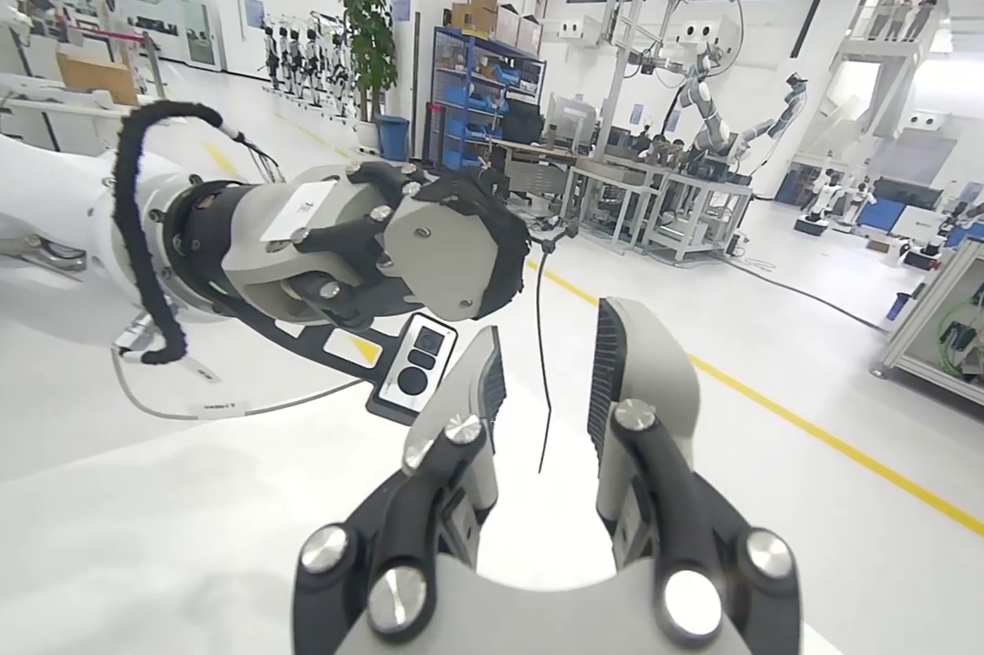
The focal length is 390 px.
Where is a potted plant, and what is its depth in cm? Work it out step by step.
Location: (366, 12)
Opposite edges: (350, 53), (394, 46)
Span in the image = sqrt((394 - 350)^2 + (53 - 46)^2) = 45 px
Physical span ≈ 51.9 cm
Depth = focal length * physical span / span in the image = 390 * 51.9 / 45 = 449.8 cm
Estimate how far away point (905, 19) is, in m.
4.56
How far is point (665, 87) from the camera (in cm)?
413.4
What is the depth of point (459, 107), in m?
4.50
